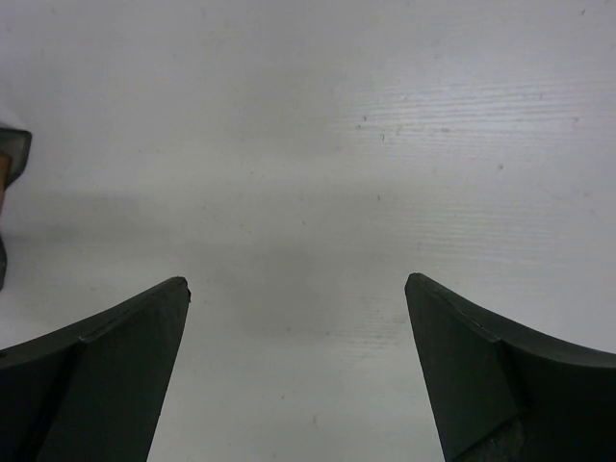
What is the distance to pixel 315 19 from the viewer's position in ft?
0.875

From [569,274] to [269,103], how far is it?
9.91 inches

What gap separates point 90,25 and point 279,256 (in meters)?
0.234

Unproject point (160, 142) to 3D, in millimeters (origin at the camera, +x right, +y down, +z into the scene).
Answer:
(-120, -73, 303)

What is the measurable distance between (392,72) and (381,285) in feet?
0.512

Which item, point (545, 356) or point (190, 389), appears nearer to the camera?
point (545, 356)

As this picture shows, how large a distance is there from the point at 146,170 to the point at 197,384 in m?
0.192

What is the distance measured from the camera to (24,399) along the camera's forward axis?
0.212 feet

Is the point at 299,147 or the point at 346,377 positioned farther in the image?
the point at 346,377

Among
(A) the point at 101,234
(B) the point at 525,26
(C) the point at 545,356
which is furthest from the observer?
(A) the point at 101,234

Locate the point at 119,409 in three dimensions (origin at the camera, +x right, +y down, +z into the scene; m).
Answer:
(-0.049, 0.045, 0.096)

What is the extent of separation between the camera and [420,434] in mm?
314

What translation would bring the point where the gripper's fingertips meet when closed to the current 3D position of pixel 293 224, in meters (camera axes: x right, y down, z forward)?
(-0.008, -0.026, 0.149)

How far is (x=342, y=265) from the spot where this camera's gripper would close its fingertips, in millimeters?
152

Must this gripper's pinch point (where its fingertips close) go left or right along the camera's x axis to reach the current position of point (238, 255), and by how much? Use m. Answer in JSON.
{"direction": "left", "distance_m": 0.053}

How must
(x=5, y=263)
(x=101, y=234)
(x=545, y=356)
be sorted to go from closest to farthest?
1. (x=545, y=356)
2. (x=101, y=234)
3. (x=5, y=263)

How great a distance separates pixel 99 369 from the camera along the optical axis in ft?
0.285

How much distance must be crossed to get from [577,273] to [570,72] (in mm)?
138

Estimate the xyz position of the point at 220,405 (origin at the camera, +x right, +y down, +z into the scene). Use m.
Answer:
(-0.080, 0.155, 0.340)

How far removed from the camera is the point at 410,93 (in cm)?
26.6

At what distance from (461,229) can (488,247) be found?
0.078 ft

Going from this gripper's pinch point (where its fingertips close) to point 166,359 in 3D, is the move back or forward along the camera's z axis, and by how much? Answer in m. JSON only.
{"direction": "back", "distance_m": 0.023}

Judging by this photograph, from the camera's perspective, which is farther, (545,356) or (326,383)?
(326,383)

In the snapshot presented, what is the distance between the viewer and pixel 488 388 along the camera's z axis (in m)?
0.081

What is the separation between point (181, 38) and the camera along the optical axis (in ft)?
0.935

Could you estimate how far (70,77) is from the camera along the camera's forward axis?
1.002 feet

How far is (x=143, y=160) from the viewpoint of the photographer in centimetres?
30.8
